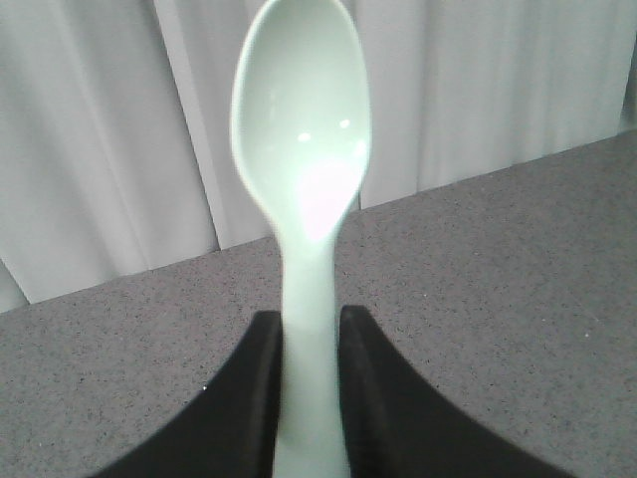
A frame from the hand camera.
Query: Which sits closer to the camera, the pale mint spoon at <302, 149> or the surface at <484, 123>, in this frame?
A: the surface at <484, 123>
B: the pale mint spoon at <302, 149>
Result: B
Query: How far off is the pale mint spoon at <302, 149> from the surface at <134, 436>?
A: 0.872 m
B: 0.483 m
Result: B
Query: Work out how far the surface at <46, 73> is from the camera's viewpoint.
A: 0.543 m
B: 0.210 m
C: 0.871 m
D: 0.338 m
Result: A
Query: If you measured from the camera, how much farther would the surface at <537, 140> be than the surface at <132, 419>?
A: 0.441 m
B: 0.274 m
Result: B
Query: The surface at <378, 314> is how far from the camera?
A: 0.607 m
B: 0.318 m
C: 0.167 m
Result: A
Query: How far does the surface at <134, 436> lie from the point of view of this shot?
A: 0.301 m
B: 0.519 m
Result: B
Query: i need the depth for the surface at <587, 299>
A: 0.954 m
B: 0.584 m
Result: B
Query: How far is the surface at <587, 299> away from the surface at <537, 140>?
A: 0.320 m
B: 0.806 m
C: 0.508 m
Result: A
